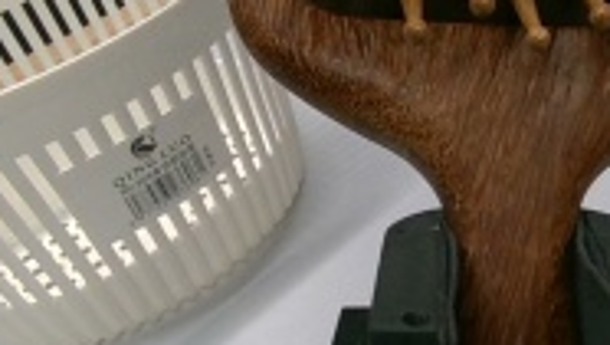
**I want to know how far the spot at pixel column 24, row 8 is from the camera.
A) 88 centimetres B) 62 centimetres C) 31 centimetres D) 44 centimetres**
C

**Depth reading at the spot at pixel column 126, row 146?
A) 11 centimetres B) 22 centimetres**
B

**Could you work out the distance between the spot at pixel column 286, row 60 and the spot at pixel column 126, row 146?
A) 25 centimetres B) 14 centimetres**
B

